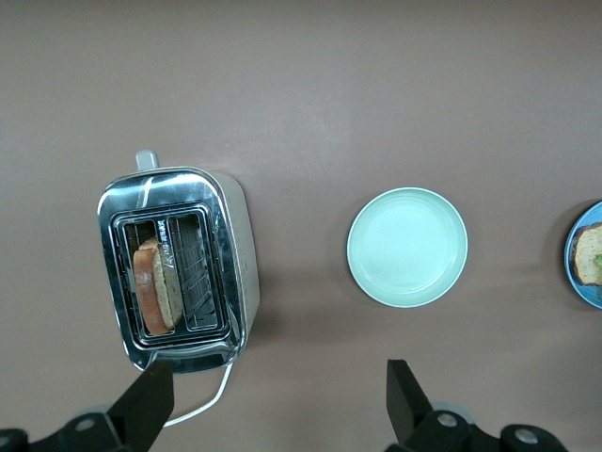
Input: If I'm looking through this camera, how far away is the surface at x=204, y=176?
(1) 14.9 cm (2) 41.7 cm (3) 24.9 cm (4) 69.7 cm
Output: 2
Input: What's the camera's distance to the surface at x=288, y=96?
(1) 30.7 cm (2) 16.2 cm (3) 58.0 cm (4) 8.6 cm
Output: 3
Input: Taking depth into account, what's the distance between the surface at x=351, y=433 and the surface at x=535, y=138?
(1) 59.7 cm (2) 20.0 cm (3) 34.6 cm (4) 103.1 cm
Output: 1
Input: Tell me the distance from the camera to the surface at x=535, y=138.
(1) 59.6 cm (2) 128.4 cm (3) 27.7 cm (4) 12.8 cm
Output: 1
